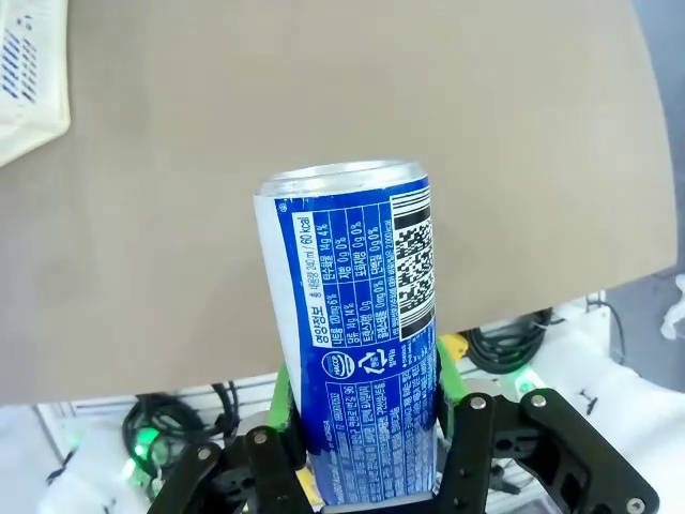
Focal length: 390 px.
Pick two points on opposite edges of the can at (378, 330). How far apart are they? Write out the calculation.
Real size ~ 4.7 cm
Edge pixels: (281, 339), (435, 326)
Size in the image = sqrt((435 - 281)**2 + (339 - 326)**2) = 155 px
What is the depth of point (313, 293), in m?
0.104
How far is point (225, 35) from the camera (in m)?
0.367
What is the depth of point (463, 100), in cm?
39.8
